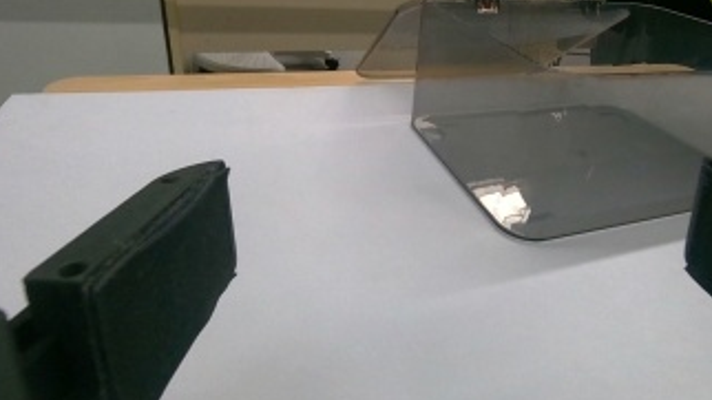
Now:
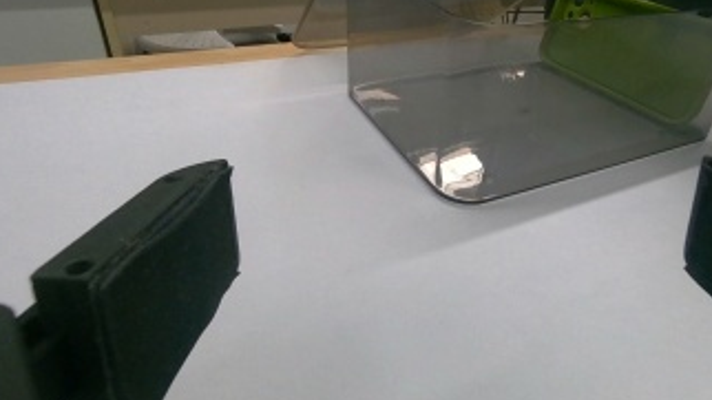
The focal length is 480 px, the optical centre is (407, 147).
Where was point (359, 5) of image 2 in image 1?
[431, 42]
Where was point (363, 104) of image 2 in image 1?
[426, 135]
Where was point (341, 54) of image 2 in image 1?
[407, 85]
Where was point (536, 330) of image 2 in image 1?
[597, 370]
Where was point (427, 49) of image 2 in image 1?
[500, 89]
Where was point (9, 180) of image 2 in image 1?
[106, 180]
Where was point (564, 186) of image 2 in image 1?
[622, 231]
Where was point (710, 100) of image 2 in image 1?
out of view
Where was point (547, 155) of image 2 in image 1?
[608, 199]
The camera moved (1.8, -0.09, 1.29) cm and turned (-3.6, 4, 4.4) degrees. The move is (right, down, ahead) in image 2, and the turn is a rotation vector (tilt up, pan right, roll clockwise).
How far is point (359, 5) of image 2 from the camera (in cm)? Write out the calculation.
Match in image 1: (431, 42)
Lens distortion: small
With the camera's turn undone = (431, 42) rotated by (3.6, -4, -4.4) degrees = (388, 10)
Disparity in x = 388 - 359 = 29 px
Pixels from centre = 388 - 407 = -19 px
Depth = (focal length · move right - pixels from centre · move ahead) / disparity = (480 · 1.8 - (-19) · 1.29) / 29 = (864 - (-24.51)) / 29 = 888.51 / 29 = 30.6 cm
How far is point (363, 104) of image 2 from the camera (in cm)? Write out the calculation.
Match in image 1: (426, 135)
Lens distortion: small
With the camera's turn undone = (426, 135) rotated by (3.6, -4, -4.4) degrees = (390, 105)
Disparity in x = 390 - 363 = 27 px
Pixels from centre = 390 - 407 = -17 px
Depth = (focal length · move right - pixels from centre · move ahead) / disparity = (480 · 1.8 - (-17) · 1.29) / 27 = (864 - (-21.93)) / 27 = 885.93 / 27 = 32.8 cm
